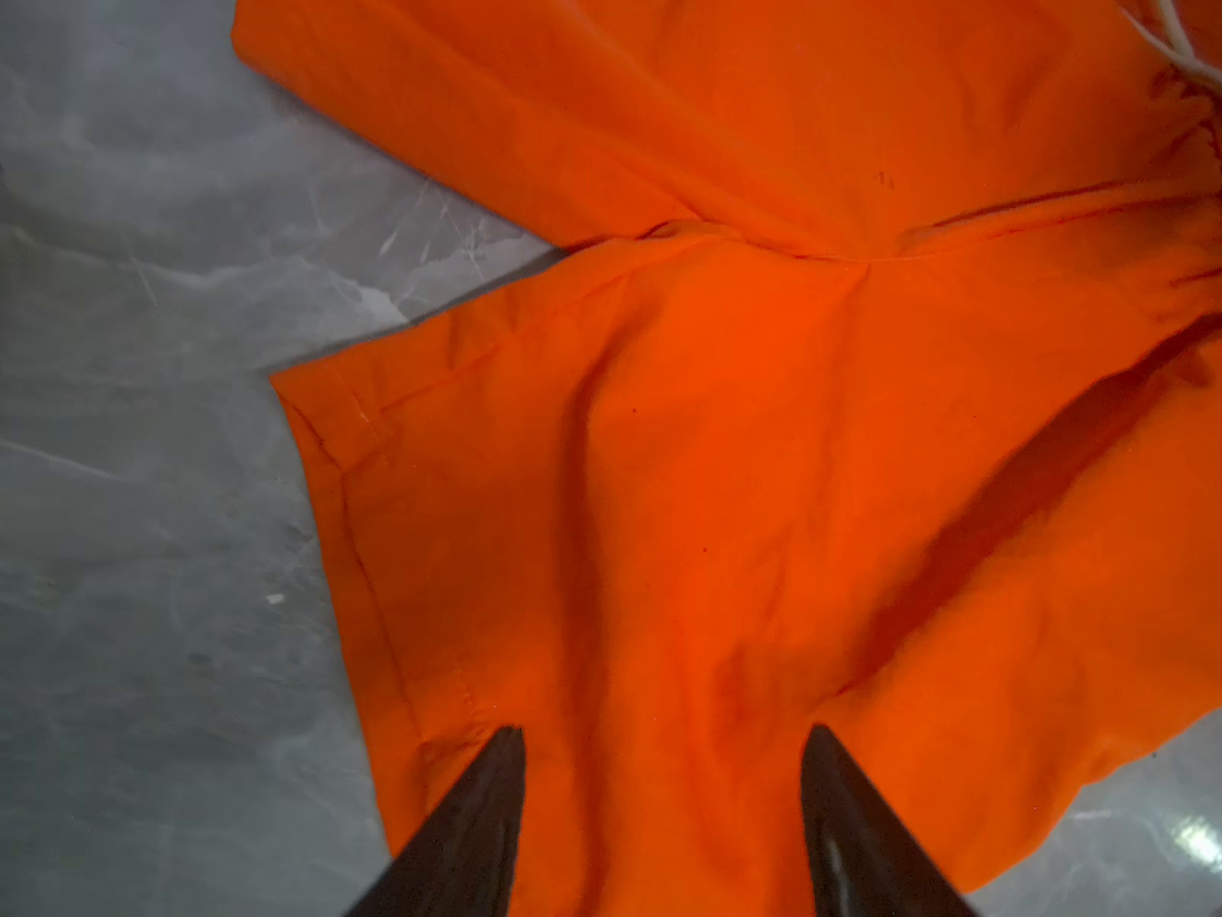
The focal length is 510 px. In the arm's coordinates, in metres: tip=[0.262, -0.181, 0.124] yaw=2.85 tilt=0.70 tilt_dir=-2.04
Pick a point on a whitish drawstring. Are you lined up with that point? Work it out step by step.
Whitish drawstring: at (1181, 52)
Going straight down, the gripper lands at: (619, 669)
Gap right in the picture ≈ 0.301 m
Gap up in the picture ≈ 0.292 m
Picture right, in the arm's axes = (cos(yaw), sin(yaw)) = (cos(2.85), sin(2.85)) = (-0.958, 0.287)
Picture up, in the arm's axes = (-sin(yaw), cos(yaw)) = (-0.287, -0.958)
Move = gap right * picture right + gap up * picture up = 0.301 * (-0.958, 0.287) + 0.292 * (-0.287, -0.958) = (-0.372, -0.193) m
Target = tip + move = (0.262, -0.181) + (-0.372, -0.193) = (-0.110, -0.374) m
Length of the move = sqrt((-0.372)^2 + (-0.193)^2) = 0.419 m
Lined up (within 0.02 m)? 0.419 >= 0.02, so no
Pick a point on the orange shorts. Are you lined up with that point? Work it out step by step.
Orange shorts: at (937, 444)
Going straight down, the gripper lands at: (619, 669)
Gap right in the picture ≈ 0.148 m
Gap up in the picture ≈ 0.089 m
Picture right, in the arm's axes = (cos(yaw), sin(yaw)) = (cos(2.85), sin(2.85)) = (-0.958, 0.287)
Picture up, in the arm's axes = (-sin(yaw), cos(yaw)) = (-0.287, -0.958)
Move = gap right * picture right + gap up * picture up = 0.148 * (-0.958, 0.287) + 0.089 * (-0.287, -0.958) = (-0.167, -0.043) m
Target = tip + move = (0.262, -0.181) + (-0.167, -0.043) = (0.095, -0.224) m
Length of the move = sqrt((-0.167)^2 + (-0.043)^2) = 0.172 m
Lined up (within 0.02 m)? 0.172 >= 0.02, so no
